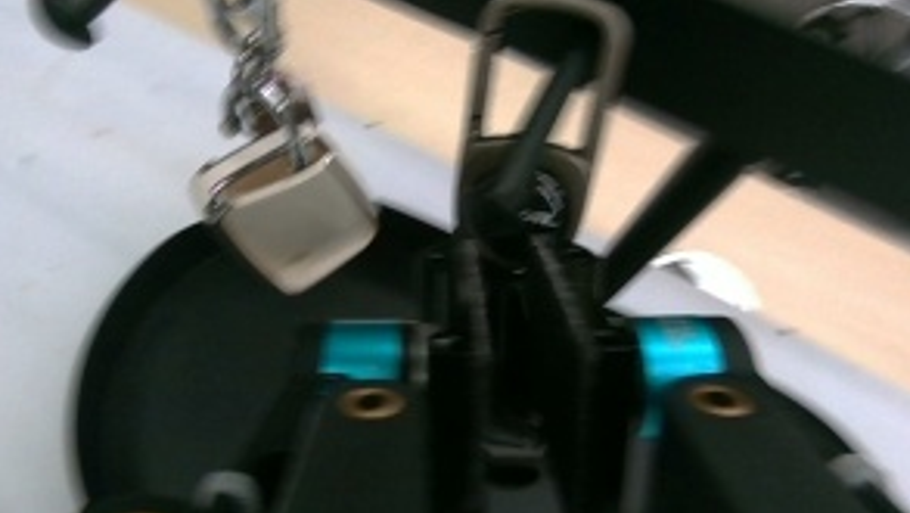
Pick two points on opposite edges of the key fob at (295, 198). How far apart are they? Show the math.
True span ≈ 3.2 cm
Endpoints: (233, 243), (344, 164)
Span in the image = √((344 - 233)² + (243 - 164)²) = 136 px
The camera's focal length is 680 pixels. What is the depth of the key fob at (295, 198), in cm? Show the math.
Distance = focal length · true span / span in the image = 680 · 3.2 / 136 = 16.0 cm
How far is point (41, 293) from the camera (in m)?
0.262
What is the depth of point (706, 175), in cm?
14.0
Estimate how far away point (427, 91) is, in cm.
33.0
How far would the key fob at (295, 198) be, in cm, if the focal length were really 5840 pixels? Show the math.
Distance = focal length · true span / span in the image = 5840 · 3.2 / 136 = 137.4 cm
